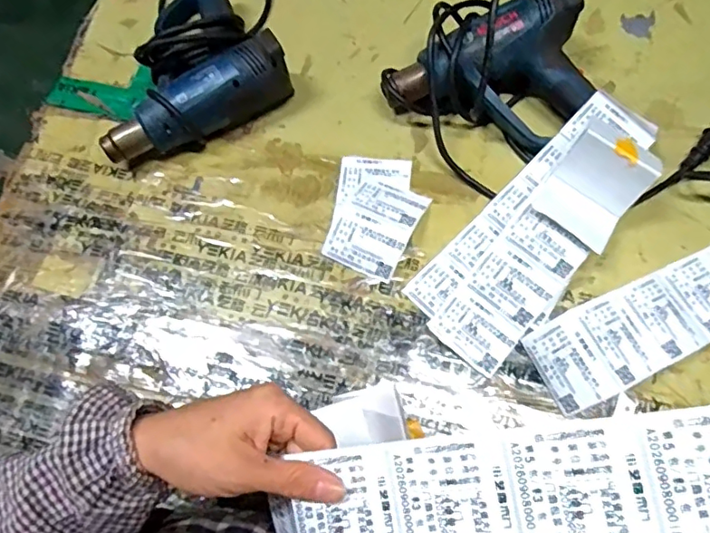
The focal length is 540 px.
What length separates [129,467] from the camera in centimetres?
29.8

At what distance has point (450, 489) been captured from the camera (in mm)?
284

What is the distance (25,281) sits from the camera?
2.055 feet

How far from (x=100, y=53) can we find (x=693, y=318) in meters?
0.789

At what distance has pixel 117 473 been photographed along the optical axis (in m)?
0.298

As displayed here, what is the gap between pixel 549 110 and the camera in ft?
2.182

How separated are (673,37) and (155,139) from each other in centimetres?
65.2

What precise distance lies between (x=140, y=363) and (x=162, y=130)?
265mm

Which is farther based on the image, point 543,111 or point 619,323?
point 543,111

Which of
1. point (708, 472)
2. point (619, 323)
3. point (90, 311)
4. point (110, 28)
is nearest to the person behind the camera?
point (708, 472)

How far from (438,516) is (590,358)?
0.283m

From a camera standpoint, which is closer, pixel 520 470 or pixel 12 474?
pixel 520 470

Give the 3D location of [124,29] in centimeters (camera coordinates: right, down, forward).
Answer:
(-32.7, -33.6, 77.0)

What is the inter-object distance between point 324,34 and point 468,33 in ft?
0.687

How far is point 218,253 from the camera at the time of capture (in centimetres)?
61.3

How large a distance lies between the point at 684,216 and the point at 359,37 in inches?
17.63

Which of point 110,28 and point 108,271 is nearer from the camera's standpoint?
point 108,271

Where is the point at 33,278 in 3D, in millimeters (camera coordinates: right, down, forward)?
(-371, 14, 625)

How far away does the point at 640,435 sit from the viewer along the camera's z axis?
0.844ft

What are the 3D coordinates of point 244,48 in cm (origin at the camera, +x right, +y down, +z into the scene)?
(-12.6, -24.8, 61.7)

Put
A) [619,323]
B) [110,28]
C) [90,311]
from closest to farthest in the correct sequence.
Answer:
[619,323] → [90,311] → [110,28]

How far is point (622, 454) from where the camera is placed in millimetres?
259

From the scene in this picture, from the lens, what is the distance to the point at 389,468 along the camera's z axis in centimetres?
29.6
